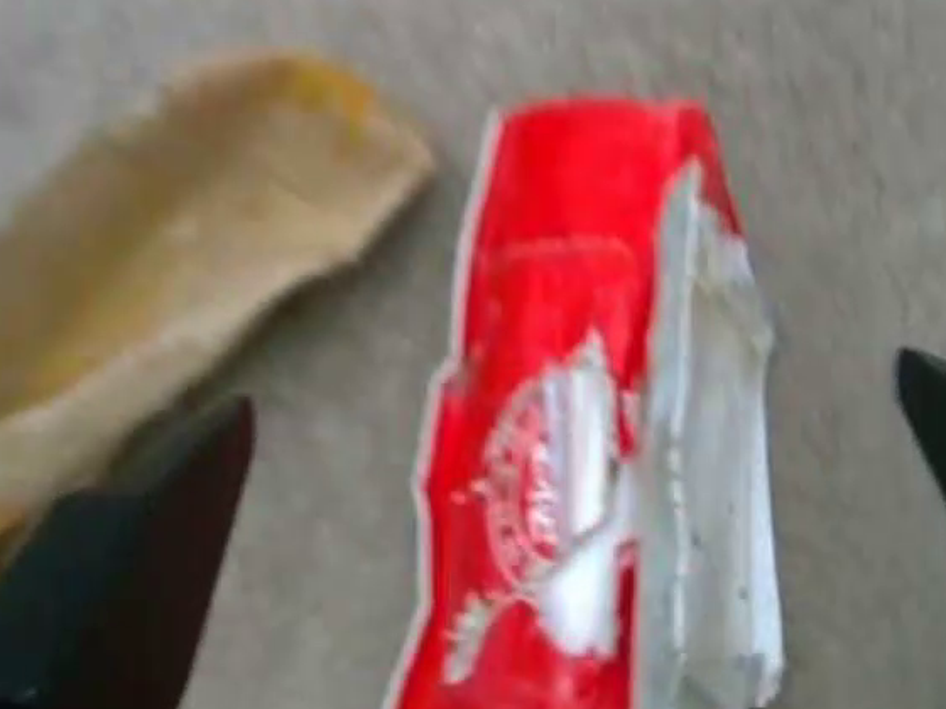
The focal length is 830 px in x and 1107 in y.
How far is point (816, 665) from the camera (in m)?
0.192
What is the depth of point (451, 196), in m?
0.255
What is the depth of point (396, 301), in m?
0.247
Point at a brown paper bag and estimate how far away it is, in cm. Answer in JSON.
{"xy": [90, 284], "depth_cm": 22.1}
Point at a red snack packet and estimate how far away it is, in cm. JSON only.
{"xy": [563, 502], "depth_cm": 17.7}
